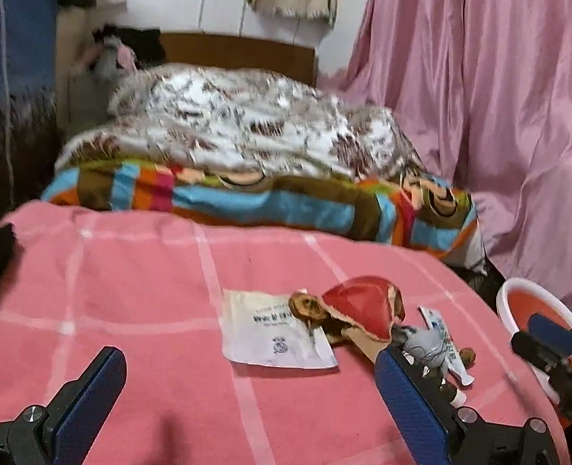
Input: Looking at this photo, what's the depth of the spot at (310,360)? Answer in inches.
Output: It's 6 inches away.
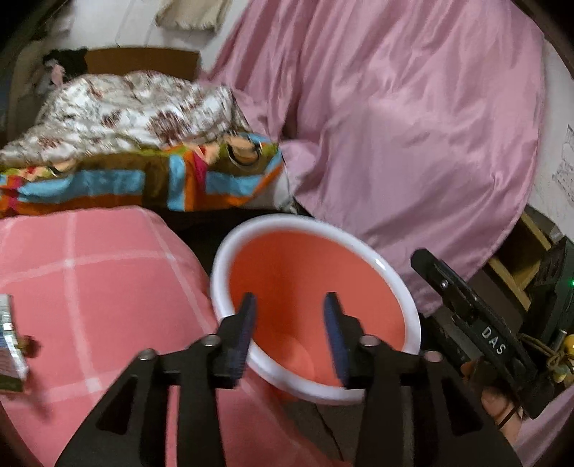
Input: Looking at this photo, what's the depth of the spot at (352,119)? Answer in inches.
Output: It's 20 inches away.
